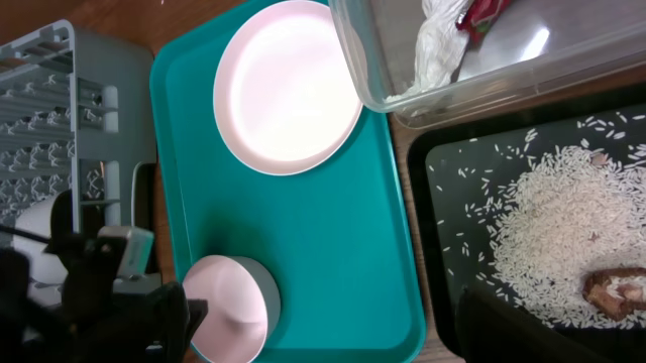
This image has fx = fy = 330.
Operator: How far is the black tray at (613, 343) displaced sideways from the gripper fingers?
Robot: right 8.7 in
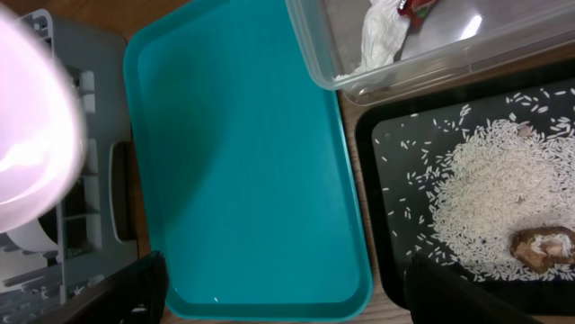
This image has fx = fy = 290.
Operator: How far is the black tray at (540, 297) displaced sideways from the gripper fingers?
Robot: right 8.6 in
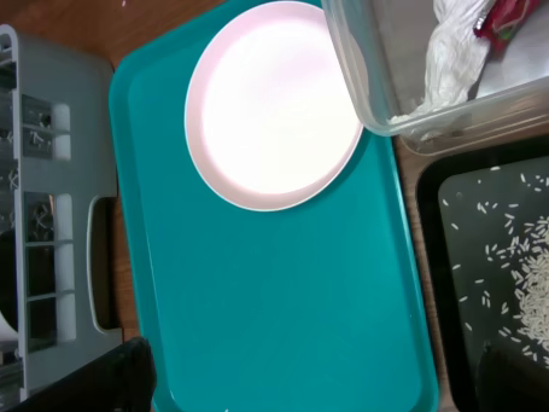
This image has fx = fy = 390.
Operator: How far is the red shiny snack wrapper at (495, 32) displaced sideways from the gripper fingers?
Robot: right 4.8 in
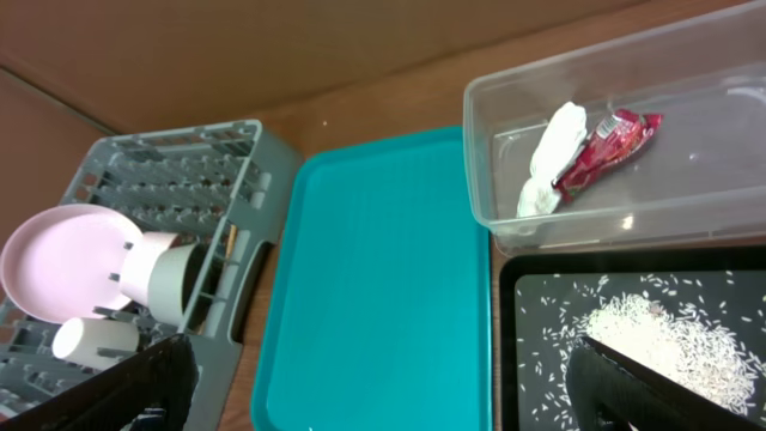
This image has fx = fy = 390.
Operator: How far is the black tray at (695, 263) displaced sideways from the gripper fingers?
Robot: right 11.6 in
